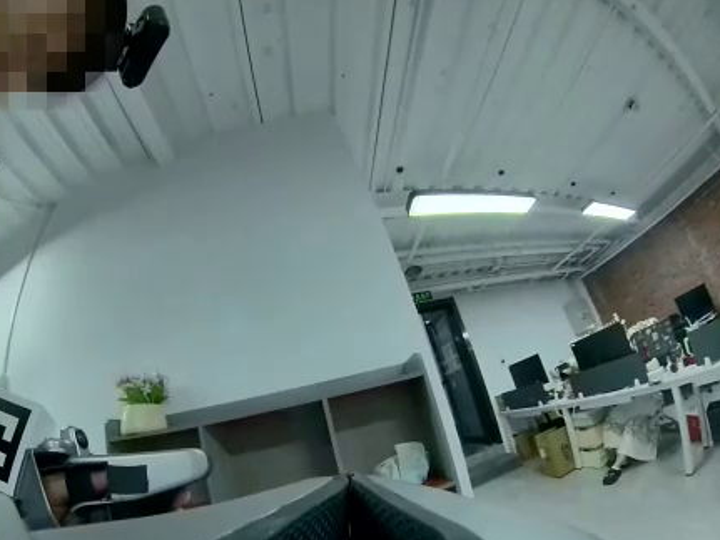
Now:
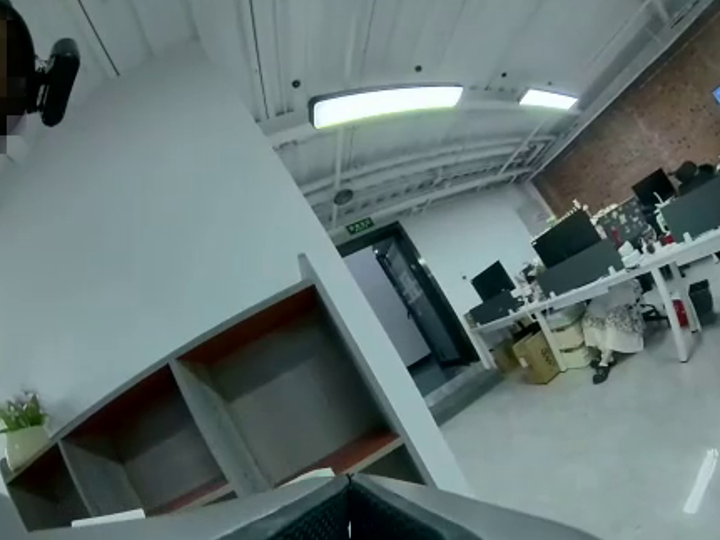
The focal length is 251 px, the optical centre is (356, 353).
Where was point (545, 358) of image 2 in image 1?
[563, 453]
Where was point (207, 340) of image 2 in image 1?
[351, 392]
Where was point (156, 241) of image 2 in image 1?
[301, 300]
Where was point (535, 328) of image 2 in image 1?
[559, 423]
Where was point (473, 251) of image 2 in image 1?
[516, 338]
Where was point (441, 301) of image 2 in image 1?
[477, 378]
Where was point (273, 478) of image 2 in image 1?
hidden
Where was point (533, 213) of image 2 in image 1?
[579, 311]
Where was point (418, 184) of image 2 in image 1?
[477, 268]
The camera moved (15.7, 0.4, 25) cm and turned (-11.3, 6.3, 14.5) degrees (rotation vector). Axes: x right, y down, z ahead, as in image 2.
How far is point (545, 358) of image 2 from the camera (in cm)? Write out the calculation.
In image 1: (563, 453)
Lens distortion: too large to triangulate
Depth ≈ 232.4 cm
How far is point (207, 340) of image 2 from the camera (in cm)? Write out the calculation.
In image 1: (351, 392)
Lens distortion: too large to triangulate
Depth ≈ 35.2 cm
